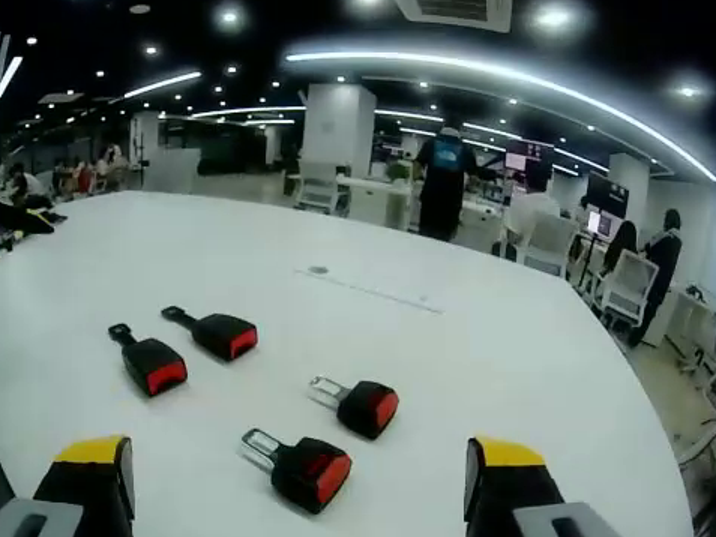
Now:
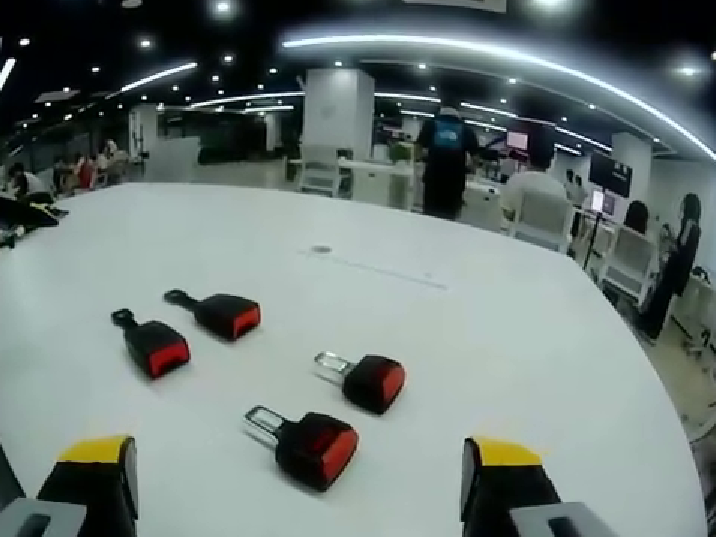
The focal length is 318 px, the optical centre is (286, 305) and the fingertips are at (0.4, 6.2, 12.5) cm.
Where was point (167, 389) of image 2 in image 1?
[164, 408]
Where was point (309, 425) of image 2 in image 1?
[305, 449]
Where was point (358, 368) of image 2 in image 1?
[352, 393]
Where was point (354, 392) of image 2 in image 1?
[349, 417]
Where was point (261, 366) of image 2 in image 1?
[258, 389]
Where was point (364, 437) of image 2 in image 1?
[357, 462]
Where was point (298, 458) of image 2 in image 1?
[294, 482]
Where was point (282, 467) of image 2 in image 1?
[278, 489]
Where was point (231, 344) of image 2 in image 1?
[229, 365]
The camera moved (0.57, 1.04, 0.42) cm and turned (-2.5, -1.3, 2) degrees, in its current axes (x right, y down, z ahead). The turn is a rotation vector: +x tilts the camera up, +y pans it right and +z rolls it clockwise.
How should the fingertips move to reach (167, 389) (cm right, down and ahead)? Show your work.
Same point in image 1: (164, 408)
Lens distortion: too large to triangulate
Depth ~ 27.9 cm
Right of the camera ~ -11.3 cm
Down from the camera ~ 7.9 cm
From the fingertips = (right, down, depth) - fingertips = (-11.3, 7.9, 27.9) - (0.4, 6.2, 12.5) = (-11.7, 1.7, 15.4) cm
Between the fingers? no
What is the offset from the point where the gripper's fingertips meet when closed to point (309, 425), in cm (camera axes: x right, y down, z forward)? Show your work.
Same point in image 1: (305, 449)
Lens distortion: small
Without the rotation = (305, 449) rotated by (2.5, 1.3, -2) degrees = (317, 432)
Shift in x = 317 - 309 = 8 px, too small to triangulate
Depth ~ 21.8 cm
Right of the camera ~ 1.7 cm
Down from the camera ~ 8.7 cm
From the fingertips = (right, down, depth) - fingertips = (1.7, 8.7, 21.8) - (0.4, 6.2, 12.5) = (1.3, 2.5, 9.3) cm
Between the fingers? no
